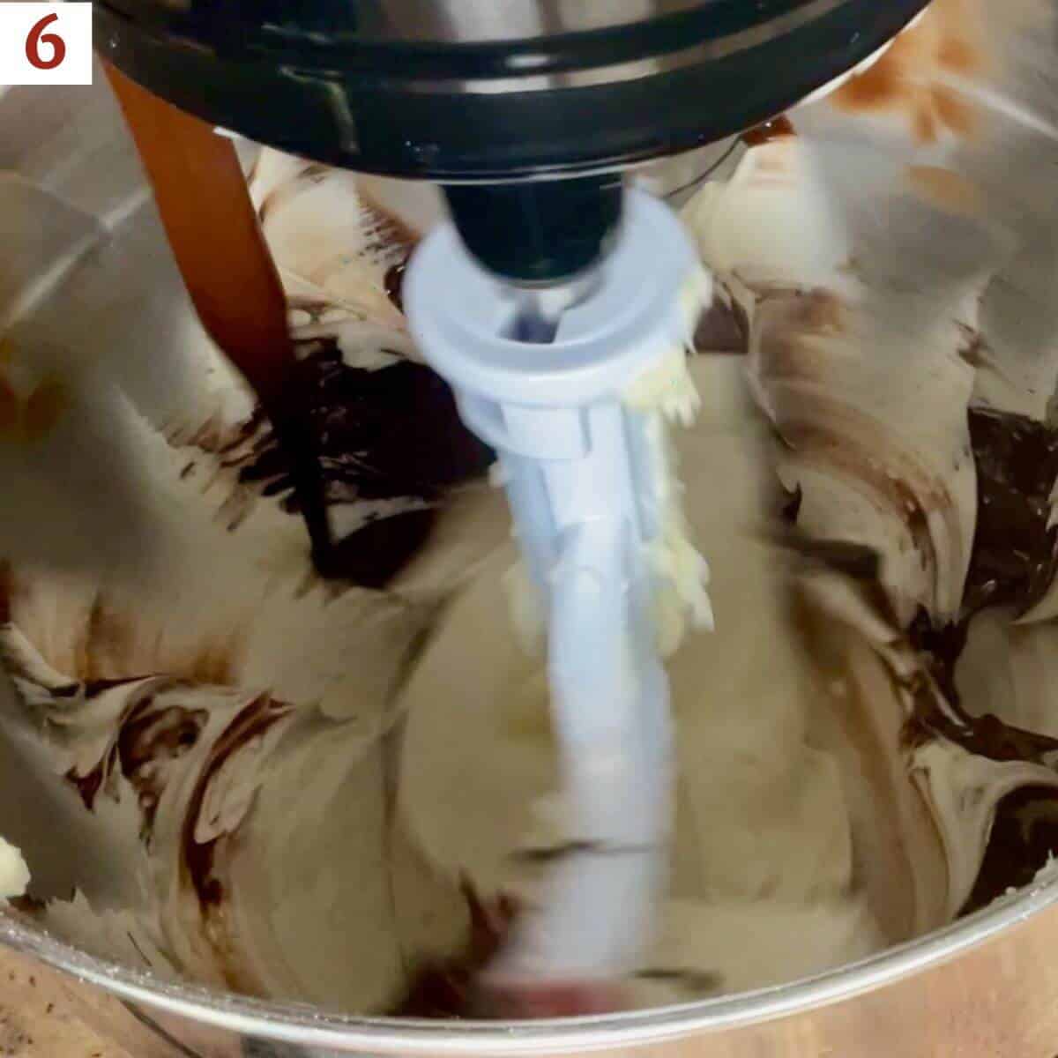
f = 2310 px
| straight-line distance pixel (964,579) to the white plastic beater located at (584,550) | 4 inches |
| straight-line distance pixel (1002,191) to pixel (441,78) | 8 inches |
| the white plastic beater located at (584,550) distance from viewpoint | 16 inches |
| nearer item, pixel (441,78) vs pixel (964,579) | Pixel (441,78) |
| pixel (1029,361) observed depth | 18 inches |
| distance camera to pixel (1002,191) | 18 inches |
